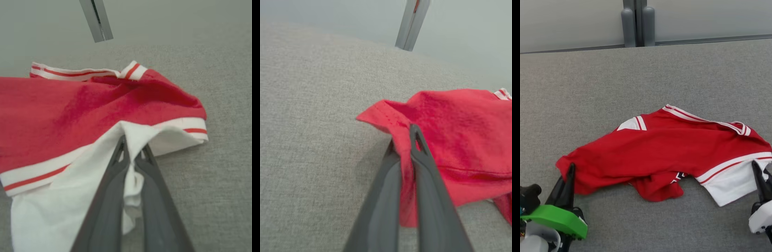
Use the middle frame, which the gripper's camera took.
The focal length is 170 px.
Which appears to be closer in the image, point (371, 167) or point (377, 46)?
point (371, 167)

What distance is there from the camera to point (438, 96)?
12.6 cm

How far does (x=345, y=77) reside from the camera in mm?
221

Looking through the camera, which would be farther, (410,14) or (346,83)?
(410,14)

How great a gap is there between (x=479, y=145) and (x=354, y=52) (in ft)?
0.769

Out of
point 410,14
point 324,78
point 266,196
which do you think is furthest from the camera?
point 410,14

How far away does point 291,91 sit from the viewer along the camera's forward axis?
0.184 meters

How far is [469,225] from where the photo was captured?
13.7cm

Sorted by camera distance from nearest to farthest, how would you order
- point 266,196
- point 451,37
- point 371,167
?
1. point 266,196
2. point 371,167
3. point 451,37

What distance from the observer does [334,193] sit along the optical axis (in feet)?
0.430

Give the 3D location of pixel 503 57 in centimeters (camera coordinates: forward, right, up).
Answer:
(72.0, 53.5, 31.3)

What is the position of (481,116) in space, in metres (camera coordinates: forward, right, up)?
(0.127, 0.075, 0.007)

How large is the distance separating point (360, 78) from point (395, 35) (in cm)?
50.4

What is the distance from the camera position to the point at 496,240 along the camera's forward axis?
134 millimetres

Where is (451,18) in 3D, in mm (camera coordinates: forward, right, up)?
(599, 242, 399)

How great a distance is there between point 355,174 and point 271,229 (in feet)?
0.204

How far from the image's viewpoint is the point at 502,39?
0.658 m

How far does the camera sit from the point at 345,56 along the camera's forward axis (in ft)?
0.852

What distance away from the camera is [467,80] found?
0.313m

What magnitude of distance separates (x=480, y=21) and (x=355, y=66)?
2.055 feet

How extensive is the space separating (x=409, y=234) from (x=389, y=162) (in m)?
0.080

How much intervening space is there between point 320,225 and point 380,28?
0.659 m

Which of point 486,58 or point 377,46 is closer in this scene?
point 377,46
